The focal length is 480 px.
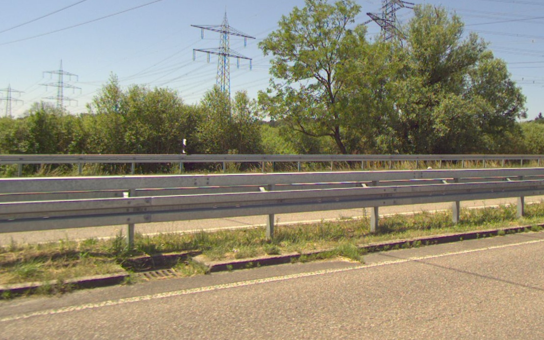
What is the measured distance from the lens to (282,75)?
3625 centimetres

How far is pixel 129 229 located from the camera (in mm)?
7062

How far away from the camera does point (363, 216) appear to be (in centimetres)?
886

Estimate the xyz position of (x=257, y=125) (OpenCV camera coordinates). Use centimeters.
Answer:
(-96, -286, 3199)

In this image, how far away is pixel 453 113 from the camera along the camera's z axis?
35.4 meters

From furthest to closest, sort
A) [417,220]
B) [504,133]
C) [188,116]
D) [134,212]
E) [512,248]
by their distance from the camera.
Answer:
[504,133] → [188,116] → [417,220] → [512,248] → [134,212]

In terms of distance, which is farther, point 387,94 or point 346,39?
point 387,94

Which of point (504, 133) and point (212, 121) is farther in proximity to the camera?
point (504, 133)

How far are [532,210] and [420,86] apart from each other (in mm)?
28618

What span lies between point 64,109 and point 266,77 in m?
14.6

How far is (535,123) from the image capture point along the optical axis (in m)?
48.6

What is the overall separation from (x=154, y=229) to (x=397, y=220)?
13.4 ft

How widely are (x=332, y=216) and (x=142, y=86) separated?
69.4 feet

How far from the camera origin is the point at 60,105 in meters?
26.6

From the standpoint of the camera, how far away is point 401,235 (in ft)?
23.6

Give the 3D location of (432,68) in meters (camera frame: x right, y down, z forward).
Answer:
(13.32, -8.05, 39.31)

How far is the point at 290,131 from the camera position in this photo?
36980mm

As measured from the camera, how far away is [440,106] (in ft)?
119

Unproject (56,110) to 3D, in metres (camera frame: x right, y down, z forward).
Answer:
(-11.84, -3.17, 26.84)

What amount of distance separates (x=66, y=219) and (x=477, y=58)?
4474cm

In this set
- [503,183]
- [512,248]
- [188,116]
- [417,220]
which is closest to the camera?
[512,248]

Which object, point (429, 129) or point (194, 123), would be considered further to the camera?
point (429, 129)

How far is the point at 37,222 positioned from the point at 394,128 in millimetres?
37084
